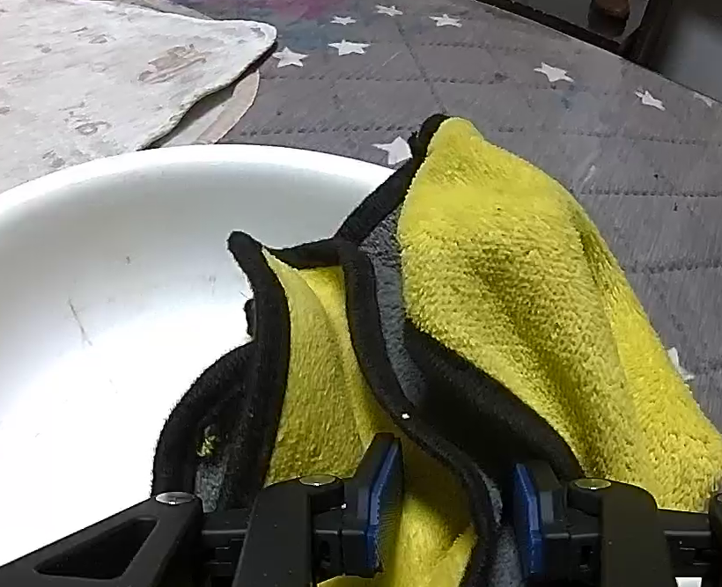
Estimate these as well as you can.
In camera coordinates, point column 280, row 372 has a depth of 0.131 m.
The photo places point column 599, row 392 at a depth of 0.123 m.
The distance separating point column 297, row 528 and point column 280, row 372 is roughly 0.051 m.
The depth of point column 583, row 22 is 1.588 m.
The z-distance from the camera to point column 404, row 456 is 0.137 m.
Measured from the camera, point column 297, row 528 is 0.082 m away.
Point column 263, row 355 lies at roughly 0.131 m from the camera.
